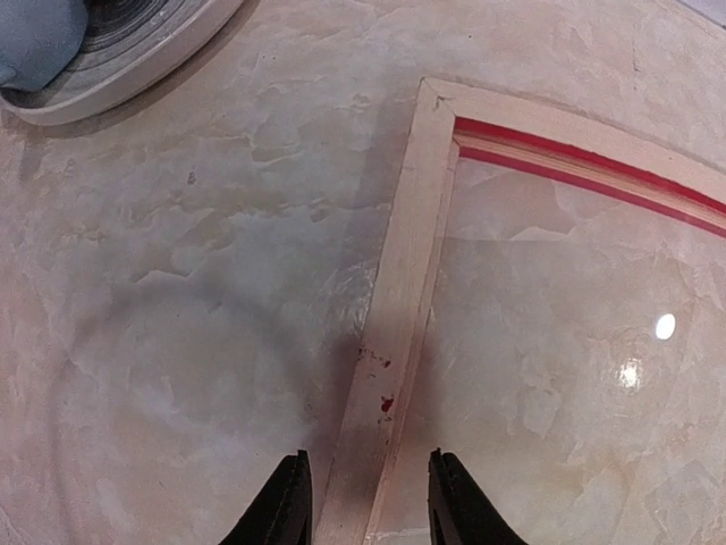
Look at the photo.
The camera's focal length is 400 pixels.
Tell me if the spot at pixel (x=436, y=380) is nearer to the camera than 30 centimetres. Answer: Yes
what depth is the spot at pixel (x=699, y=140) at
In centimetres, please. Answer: 14.7
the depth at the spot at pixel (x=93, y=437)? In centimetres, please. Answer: 13.6
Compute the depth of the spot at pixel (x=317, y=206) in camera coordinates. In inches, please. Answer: 5.9
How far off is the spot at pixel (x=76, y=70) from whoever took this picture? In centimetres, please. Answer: 16.2
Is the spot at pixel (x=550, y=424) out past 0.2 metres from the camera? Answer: No
